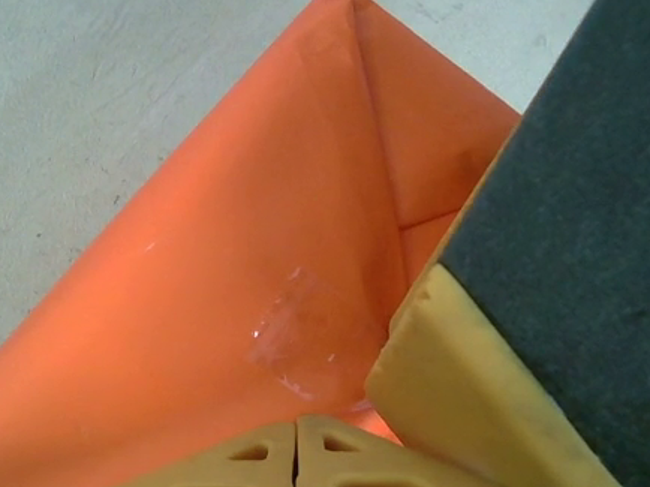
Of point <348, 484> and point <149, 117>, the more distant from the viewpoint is point <149, 117>.
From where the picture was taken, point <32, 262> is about 23 centimetres away.
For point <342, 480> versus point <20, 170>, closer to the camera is point <342, 480>.
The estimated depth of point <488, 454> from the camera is 7 centimetres.
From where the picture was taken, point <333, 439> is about 8 centimetres away.
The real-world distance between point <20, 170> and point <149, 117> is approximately 6 centimetres.
